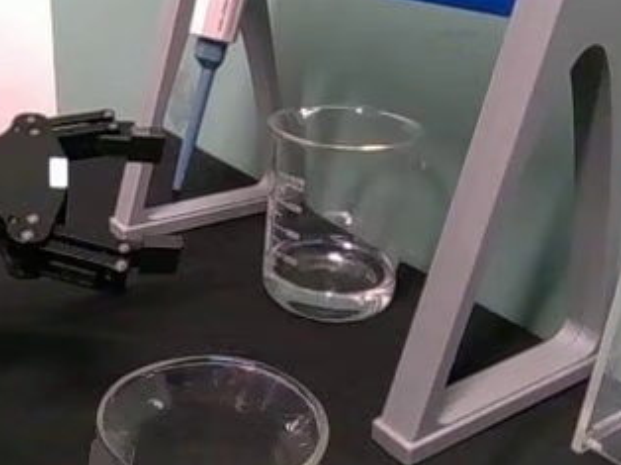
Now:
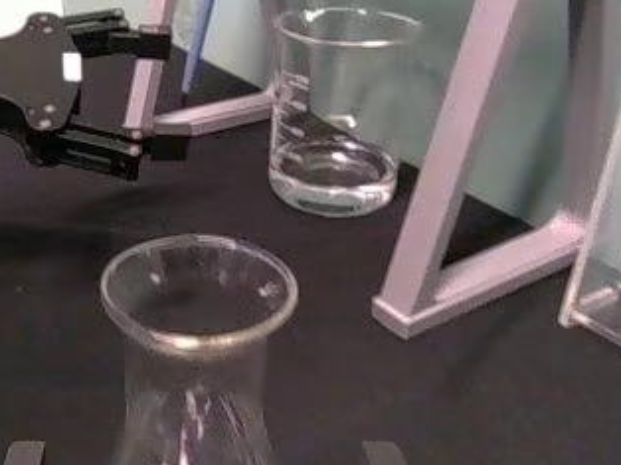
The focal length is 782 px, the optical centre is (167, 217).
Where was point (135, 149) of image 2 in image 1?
[122, 263]
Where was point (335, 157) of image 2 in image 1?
[331, 257]
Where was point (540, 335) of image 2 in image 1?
[552, 464]
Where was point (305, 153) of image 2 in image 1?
[300, 253]
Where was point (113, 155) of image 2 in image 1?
[99, 269]
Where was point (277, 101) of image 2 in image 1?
[271, 201]
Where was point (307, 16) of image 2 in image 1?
[303, 114]
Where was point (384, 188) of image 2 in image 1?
[383, 292]
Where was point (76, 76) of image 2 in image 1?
[62, 182]
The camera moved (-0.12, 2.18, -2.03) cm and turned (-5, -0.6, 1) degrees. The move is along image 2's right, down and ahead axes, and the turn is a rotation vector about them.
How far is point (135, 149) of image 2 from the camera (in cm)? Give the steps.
In image 1: (122, 263)
Lens distortion: small
Without the rotation = (122, 263) rotated by (5, 0.6, -1) degrees = (130, 195)
Shift in y = 195 - 149 = 46 px
Pixels from centre = 195 - 217 = -22 px
Depth = (focal length * move down - pixels from centre * move ahead) / shift = (782 * 2.18 - (-22) * (-2.03)) / 46 = (1704.76 - 44.66) / 46 = 1660.1 / 46 = 36.1 cm
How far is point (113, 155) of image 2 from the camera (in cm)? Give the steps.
In image 1: (99, 269)
Lens distortion: small
Without the rotation = (99, 269) rotated by (5, 0.6, -1) degrees = (108, 202)
Shift in y = 202 - 155 = 47 px
Pixels from centre = 202 - 217 = -15 px
Depth = (focal length * move down - pixels from centre * move ahead) / shift = (782 * 2.18 - (-15) * (-2.03)) / 47 = (1704.76 - 30.45) / 47 = 1674.31 / 47 = 35.6 cm
